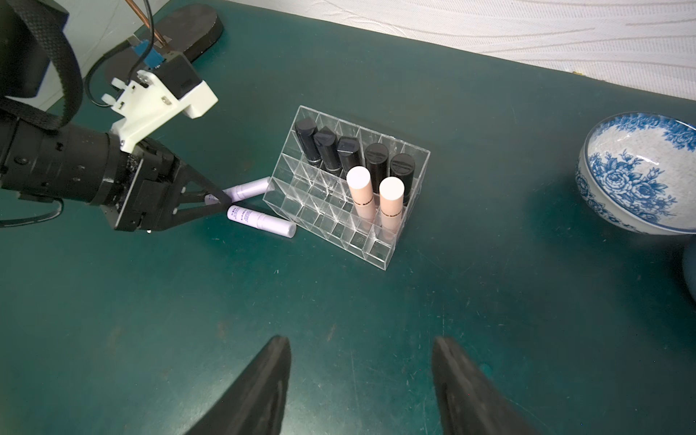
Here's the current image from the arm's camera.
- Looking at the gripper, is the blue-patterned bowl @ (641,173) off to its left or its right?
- right
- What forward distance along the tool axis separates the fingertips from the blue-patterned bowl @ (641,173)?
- 18.3 cm
